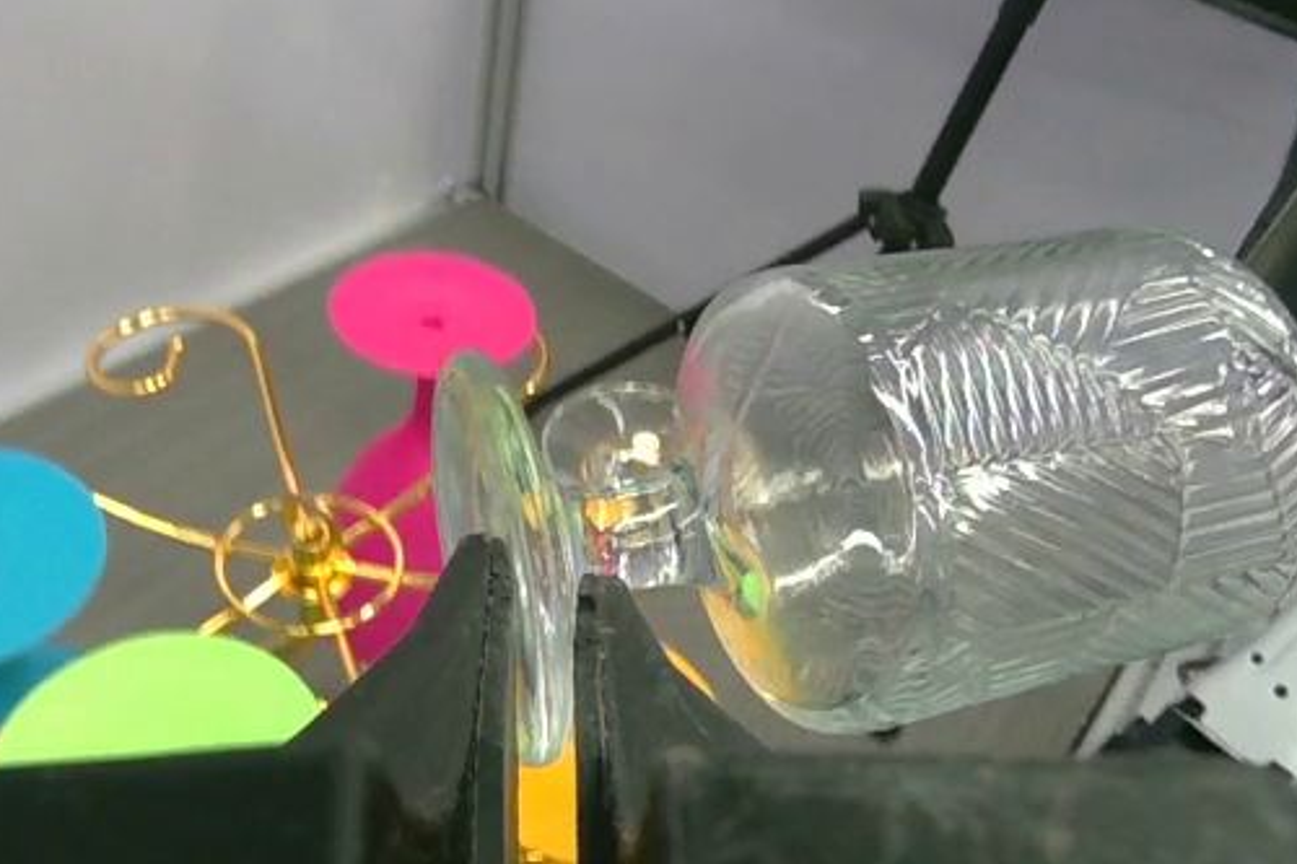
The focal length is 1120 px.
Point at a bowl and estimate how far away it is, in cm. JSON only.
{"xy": [1002, 478], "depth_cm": 13.6}
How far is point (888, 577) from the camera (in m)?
0.138
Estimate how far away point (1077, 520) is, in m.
0.139
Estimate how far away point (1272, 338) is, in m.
0.149
